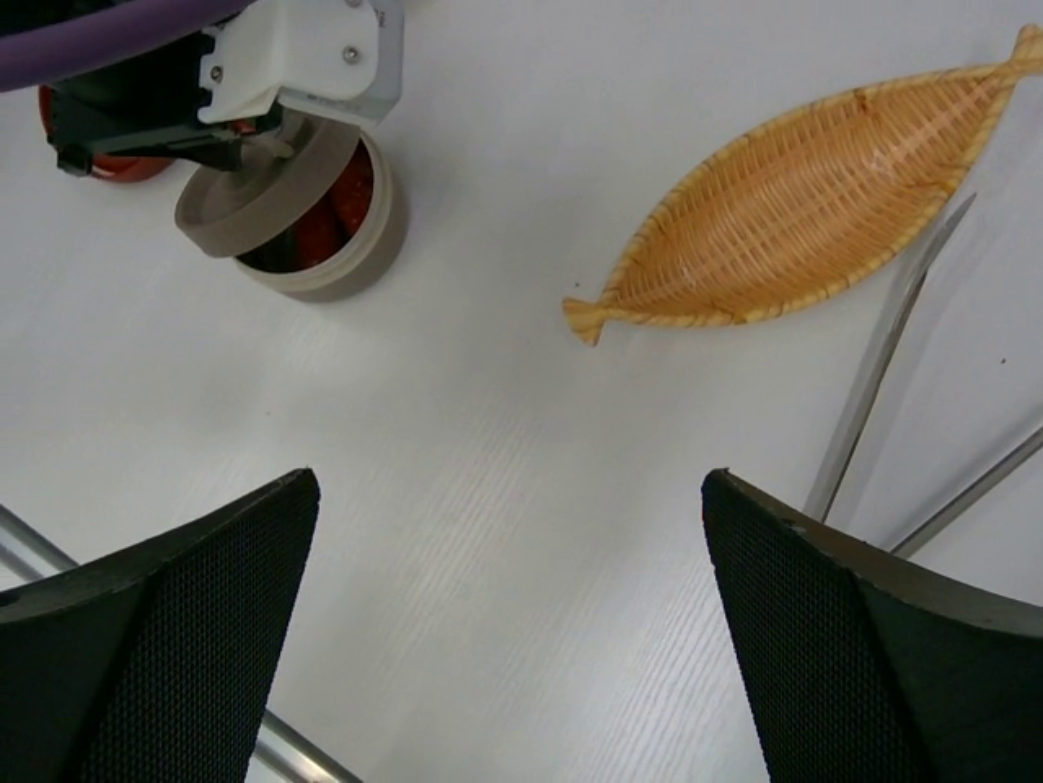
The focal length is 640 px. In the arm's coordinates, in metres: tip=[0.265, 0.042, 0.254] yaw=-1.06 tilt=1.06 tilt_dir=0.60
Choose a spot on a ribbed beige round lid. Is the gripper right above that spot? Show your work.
Ribbed beige round lid: pixel (230, 212)
Going straight down, the gripper lands at: (568, 502)
Offset right in the image ≈ -0.166 m
Offset up in the image ≈ 0.142 m
Image right, in the arm's axes = (cos(yaw), sin(yaw)) = (cos(-1.06), sin(-1.06)) = (0.489, -0.872)
Image up, in the arm's axes = (-sin(yaw), cos(yaw)) = (0.872, 0.489)
Move = offset right × image right + offset up × image up = -0.166 × (0.489, -0.872) + 0.142 × (0.872, 0.489) = (0.043, 0.214) m
Target = tip + move = (0.265, 0.042) + (0.043, 0.214) = (0.308, 0.256) m
Distance to move = √(0.043² + 0.214²) = 0.218 m
Lined up (within 0.02 m)? 0.218 ≥ 0.02, so no
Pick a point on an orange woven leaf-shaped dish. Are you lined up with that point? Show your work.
Orange woven leaf-shaped dish: pixel (812, 199)
Going straight down, the gripper lands at: (568, 502)
Offset right in the image ≈ 0.146 m
Offset up in the image ≈ 0.176 m
Image right, in the arm's axes = (cos(yaw), sin(yaw)) = (cos(-1.06), sin(-1.06)) = (0.489, -0.872)
Image up, in the arm's axes = (-sin(yaw), cos(yaw)) = (0.872, 0.489)
Move = offset right × image right + offset up × image up = 0.146 × (0.489, -0.872) + 0.176 × (0.872, 0.489) = (0.225, -0.041) m
Target = tip + move = (0.265, 0.042) + (0.225, -0.041) = (0.490, 0.001) m
Distance to move = √(0.225² + (-0.041)²) = 0.229 m
Lined up (within 0.02 m)? 0.229 ≥ 0.02, so no
